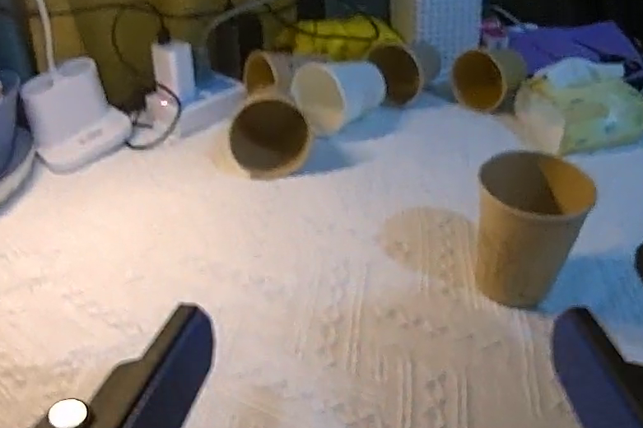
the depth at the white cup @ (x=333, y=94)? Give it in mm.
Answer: 460
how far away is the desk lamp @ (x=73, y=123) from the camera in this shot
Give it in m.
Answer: 0.442
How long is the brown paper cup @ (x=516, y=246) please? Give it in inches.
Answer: 3.9
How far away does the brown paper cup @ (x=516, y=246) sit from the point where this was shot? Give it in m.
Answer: 0.276
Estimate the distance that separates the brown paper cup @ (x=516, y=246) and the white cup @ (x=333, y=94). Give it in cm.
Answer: 24.9
